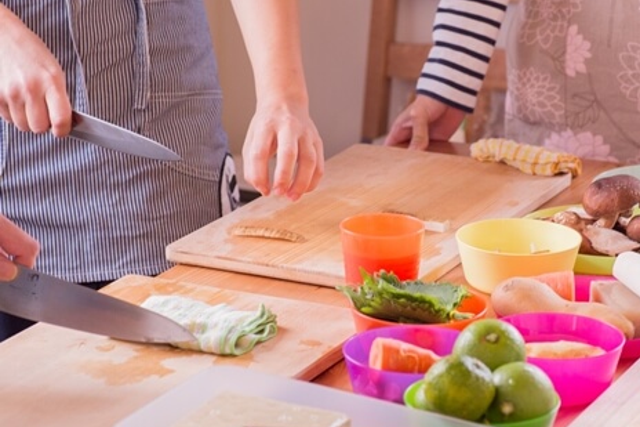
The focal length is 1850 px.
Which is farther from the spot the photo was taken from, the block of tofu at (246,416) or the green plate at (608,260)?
The green plate.
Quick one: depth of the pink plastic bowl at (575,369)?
~59.2 inches.
